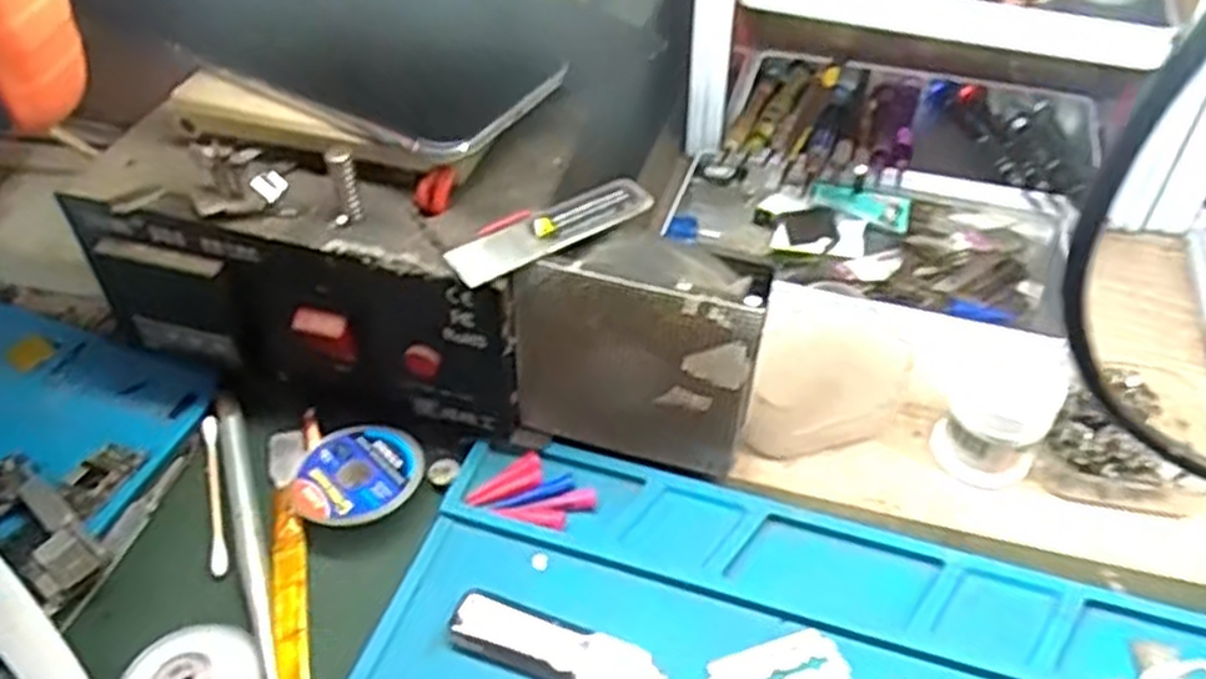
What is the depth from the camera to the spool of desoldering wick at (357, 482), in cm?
32.6
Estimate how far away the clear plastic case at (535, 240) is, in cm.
29.5
